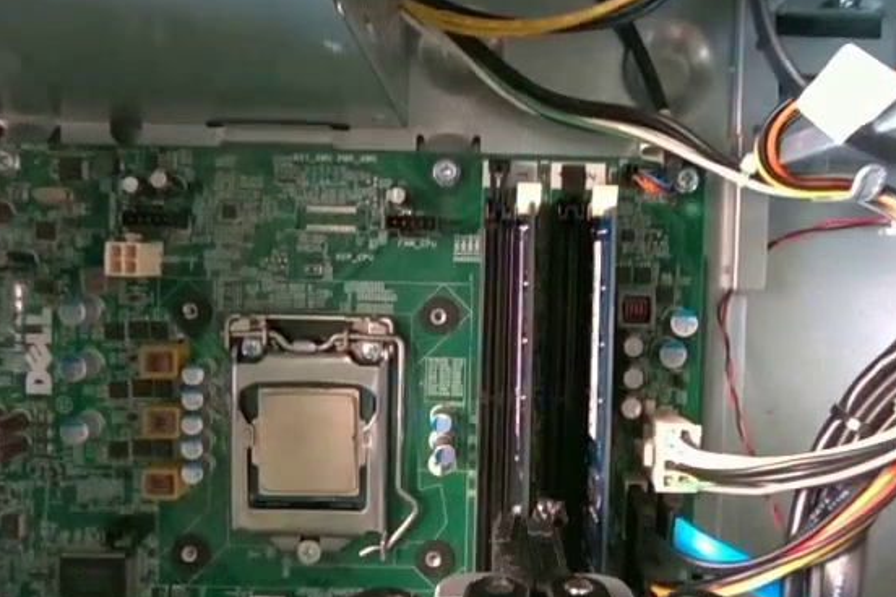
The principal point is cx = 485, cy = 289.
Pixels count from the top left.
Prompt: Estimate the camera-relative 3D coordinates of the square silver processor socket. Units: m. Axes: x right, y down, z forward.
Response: (-0.052, 0.045, 0.190)

